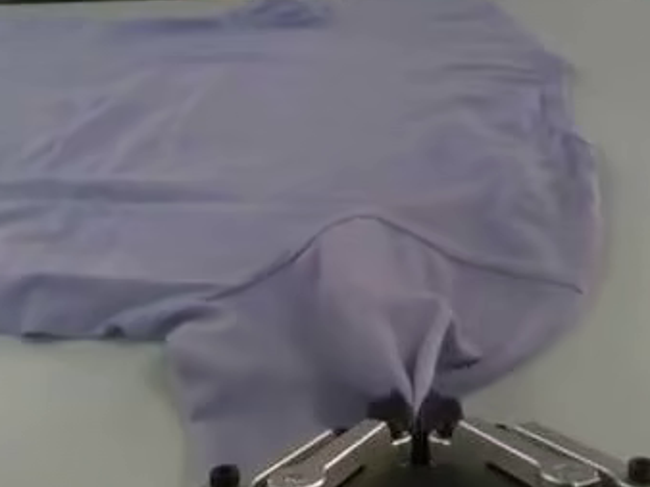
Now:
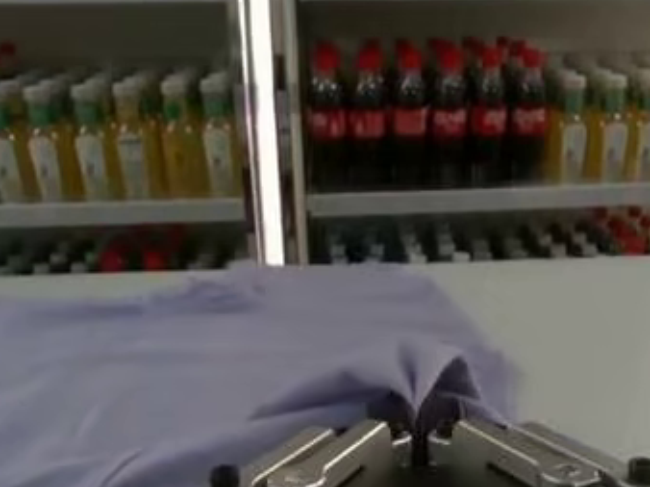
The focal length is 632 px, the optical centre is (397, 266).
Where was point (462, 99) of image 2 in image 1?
out of view
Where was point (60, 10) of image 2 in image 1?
out of view
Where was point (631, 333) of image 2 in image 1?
out of view
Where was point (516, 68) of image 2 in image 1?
out of view
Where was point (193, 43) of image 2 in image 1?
out of view
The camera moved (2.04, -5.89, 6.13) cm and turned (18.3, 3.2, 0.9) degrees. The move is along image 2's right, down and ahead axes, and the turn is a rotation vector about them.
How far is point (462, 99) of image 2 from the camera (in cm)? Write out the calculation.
In image 1: out of view, so can't triangulate
Depth by eye: about 110.3 cm
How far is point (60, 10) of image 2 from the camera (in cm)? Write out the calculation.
In image 1: out of view, so can't triangulate
Depth by eye: about 125.9 cm
